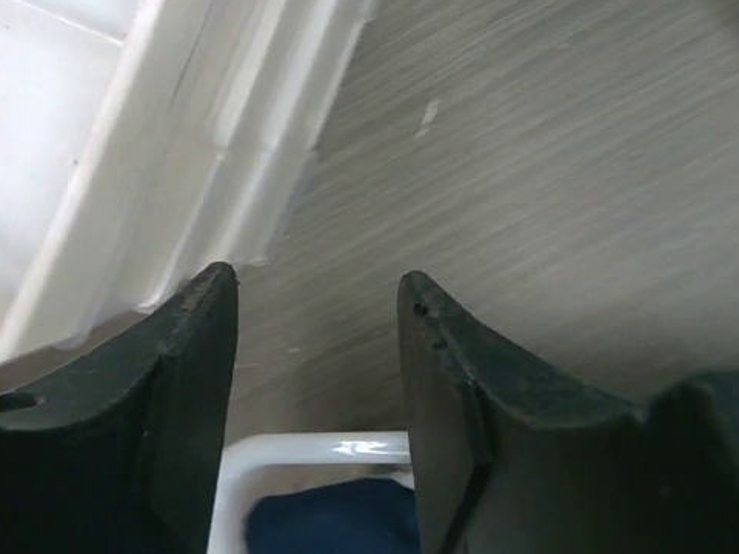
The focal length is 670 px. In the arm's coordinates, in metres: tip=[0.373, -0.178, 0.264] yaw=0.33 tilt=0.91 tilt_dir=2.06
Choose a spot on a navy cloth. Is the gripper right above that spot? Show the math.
Navy cloth: pixel (347, 520)
Going straight down, the gripper lands at: (406, 235)
Error right in the image ≈ -0.017 m
Error up in the image ≈ -0.118 m
Image right, in the arm's axes = (cos(yaw), sin(yaw)) = (cos(0.33), sin(0.33)) = (0.946, 0.324)
Image up, in the arm's axes = (-sin(yaw), cos(yaw)) = (-0.324, 0.946)
Move = error right × image right + error up × image up = -0.017 × (0.946, 0.324) + (-0.118) × (-0.324, 0.946) = (0.022, -0.117) m
Goal = tip + move = (0.373, -0.178) + (0.022, -0.117) = (0.395, -0.295) m
Distance to move = √(0.022² + (-0.117)²) = 0.119 m
Lined up (within 0.02 m)? 0.119 ≥ 0.02, so no
